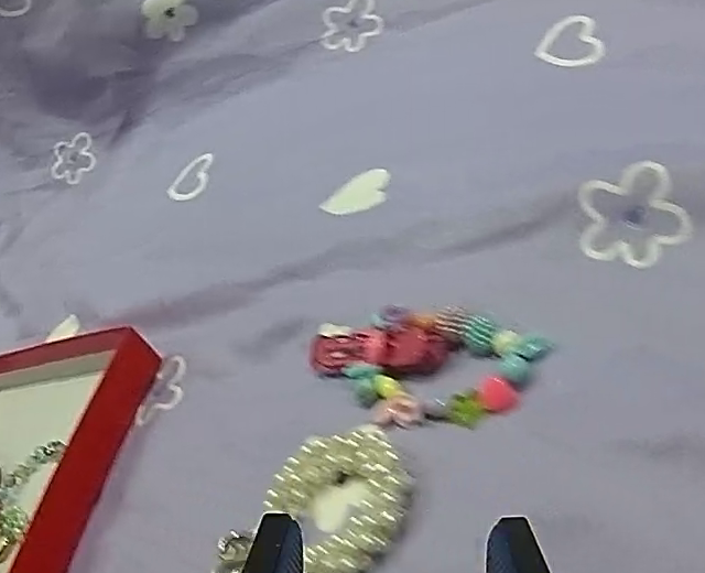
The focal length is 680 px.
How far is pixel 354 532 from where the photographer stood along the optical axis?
0.21 m

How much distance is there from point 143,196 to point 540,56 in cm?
27.3

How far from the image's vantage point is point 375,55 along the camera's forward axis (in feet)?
1.33

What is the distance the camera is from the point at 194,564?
244mm

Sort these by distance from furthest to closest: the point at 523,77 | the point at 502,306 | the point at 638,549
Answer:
the point at 523,77
the point at 502,306
the point at 638,549

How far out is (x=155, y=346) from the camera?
36.6cm

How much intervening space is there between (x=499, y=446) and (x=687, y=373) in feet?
0.22

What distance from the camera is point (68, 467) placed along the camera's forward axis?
0.29m

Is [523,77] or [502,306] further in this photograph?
[523,77]

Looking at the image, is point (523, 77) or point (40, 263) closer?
point (523, 77)

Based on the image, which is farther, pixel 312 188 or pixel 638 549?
pixel 312 188

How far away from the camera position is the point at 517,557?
3.96 inches

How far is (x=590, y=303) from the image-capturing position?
9.06 inches

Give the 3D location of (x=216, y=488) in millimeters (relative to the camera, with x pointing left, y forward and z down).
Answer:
(57, 267, 82)

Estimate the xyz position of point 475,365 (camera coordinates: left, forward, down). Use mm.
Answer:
(-44, 237, 28)

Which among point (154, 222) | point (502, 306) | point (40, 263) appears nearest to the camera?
point (502, 306)

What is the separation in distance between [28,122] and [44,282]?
0.15 metres

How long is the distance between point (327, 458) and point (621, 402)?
10.5cm

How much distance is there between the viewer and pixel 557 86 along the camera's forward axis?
325mm

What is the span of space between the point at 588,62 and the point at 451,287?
0.16 metres

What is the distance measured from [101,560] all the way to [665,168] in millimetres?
287

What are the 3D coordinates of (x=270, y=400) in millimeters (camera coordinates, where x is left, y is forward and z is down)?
(35, 285, 48)

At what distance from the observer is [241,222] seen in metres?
0.38
